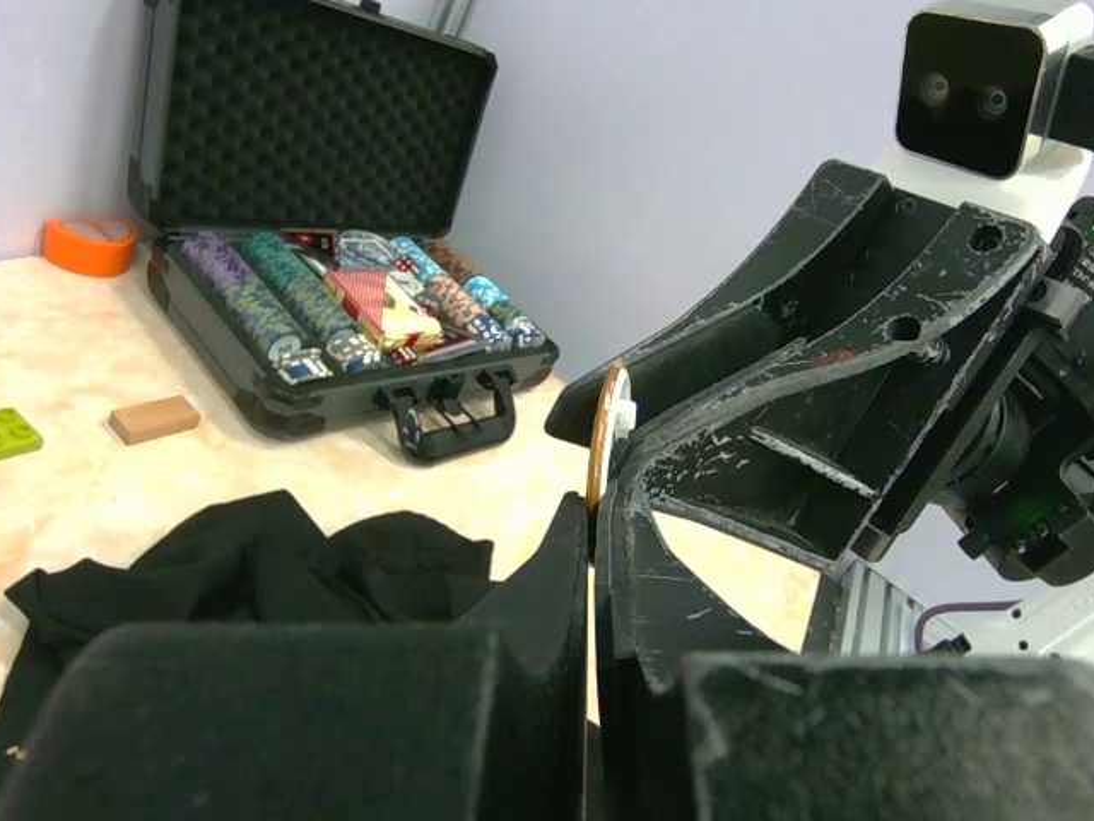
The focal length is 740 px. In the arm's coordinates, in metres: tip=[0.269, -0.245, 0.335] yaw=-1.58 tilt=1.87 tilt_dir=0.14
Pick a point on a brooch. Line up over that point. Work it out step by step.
Brooch: at (607, 437)
Spot straight below the gripper: below the picture
Offset right in the picture: about -0.006 m
Offset up in the picture: about 0.006 m
Picture right, in the arm's axes = (cos(yaw), sin(yaw)) = (cos(-1.58), sin(-1.58)) = (-0.009, -1.000)
Picture up, in the arm's axes = (-sin(yaw), cos(yaw)) = (1.000, -0.009)
Move = offset right * picture right + offset up * picture up = -0.006 * (-0.009, -1.000) + 0.006 * (1.000, -0.009) = (0.006, 0.006) m
Goal = tip + move = (0.269, -0.245) + (0.006, 0.006) = (0.275, -0.239) m
Length of the move = sqrt(0.006^2 + 0.006^2) = 0.008 m
Lined up to begin with (within 0.02 m)? 0.008 < 0.02, so yes
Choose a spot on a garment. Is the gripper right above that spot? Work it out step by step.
Garment: at (247, 567)
Spot straight below the gripper: below the picture
Offset right in the picture: about -0.098 m
Offset up in the picture: about 0.190 m
Picture right, in the arm's axes = (cos(yaw), sin(yaw)) = (cos(-1.58), sin(-1.58)) = (-0.009, -1.000)
Picture up, in the arm's axes = (-sin(yaw), cos(yaw)) = (1.000, -0.009)
Move = offset right * picture right + offset up * picture up = -0.098 * (-0.009, -1.000) + 0.190 * (1.000, -0.009) = (0.191, 0.096) m
Goal = tip + move = (0.269, -0.245) + (0.191, 0.096) = (0.460, -0.149) m
Length of the move = sqrt(0.191^2 + 0.096^2) = 0.214 m
Lined up (within 0.02 m)? 0.214 >= 0.02, so no
